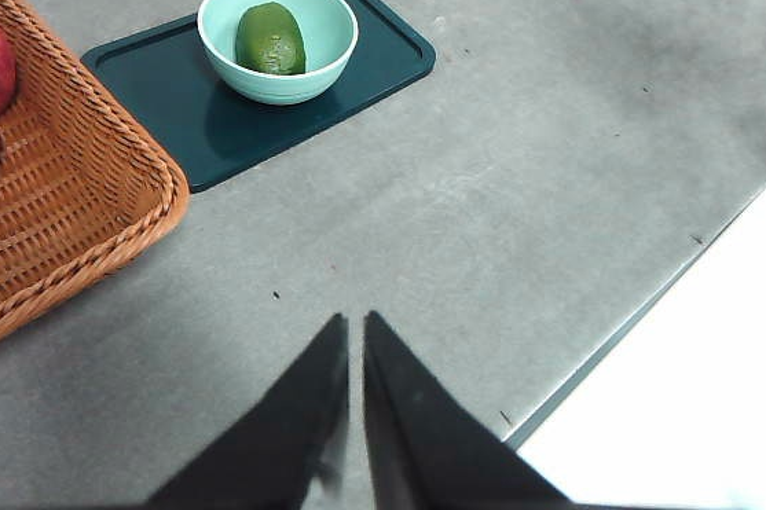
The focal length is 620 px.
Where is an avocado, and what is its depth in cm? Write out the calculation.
Pixel: (268, 35)
Edges: (237, 38), (301, 38)
Size in the image = 301 - 237 = 64 px
Actual size: about 5.0 cm
Depth = focal length * actual size / size in the image = 620 * 5.0 / 64 = 48.4 cm
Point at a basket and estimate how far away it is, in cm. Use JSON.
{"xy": [85, 193], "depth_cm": 41.9}
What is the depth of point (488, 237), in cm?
45.2
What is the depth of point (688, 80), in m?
0.589
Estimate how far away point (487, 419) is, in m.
0.373
